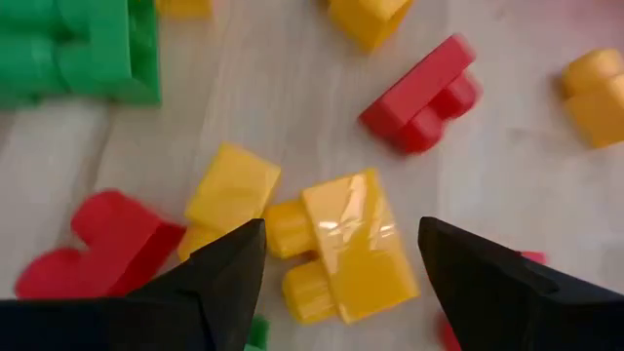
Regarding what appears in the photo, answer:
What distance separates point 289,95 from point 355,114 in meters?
0.042

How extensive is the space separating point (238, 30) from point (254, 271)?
160 mm

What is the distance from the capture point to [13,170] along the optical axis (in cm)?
16.1

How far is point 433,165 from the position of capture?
0.639 feet

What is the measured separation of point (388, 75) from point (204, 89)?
0.377 feet

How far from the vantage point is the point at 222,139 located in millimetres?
180

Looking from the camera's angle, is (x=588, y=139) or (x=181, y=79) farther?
(x=588, y=139)

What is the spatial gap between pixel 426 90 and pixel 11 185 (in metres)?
0.222

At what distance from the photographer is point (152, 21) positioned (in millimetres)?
174

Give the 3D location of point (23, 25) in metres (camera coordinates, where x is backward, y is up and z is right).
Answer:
(-0.152, 0.073, -0.141)

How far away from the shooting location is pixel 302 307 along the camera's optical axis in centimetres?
14.0

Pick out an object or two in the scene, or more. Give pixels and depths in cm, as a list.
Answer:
- yellow brick [351, 244]: 14.1 cm
- red block [93, 244]: 13.1 cm

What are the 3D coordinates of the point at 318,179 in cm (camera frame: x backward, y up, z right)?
(-18.2, -0.2, 0.3)

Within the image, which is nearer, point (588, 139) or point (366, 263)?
point (366, 263)

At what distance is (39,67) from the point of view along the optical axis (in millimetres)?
148

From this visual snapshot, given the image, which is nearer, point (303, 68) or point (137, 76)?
point (137, 76)

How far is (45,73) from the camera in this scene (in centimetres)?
14.9

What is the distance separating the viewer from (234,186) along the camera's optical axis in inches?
5.58
